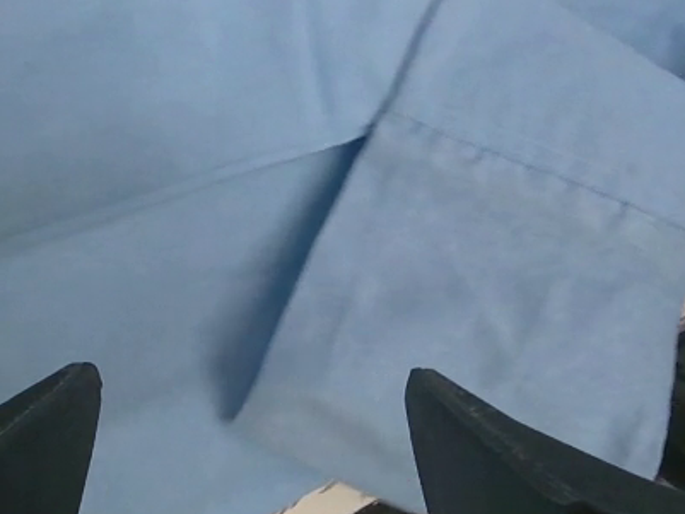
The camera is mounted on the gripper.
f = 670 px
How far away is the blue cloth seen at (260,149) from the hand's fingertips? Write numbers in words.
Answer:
three inches
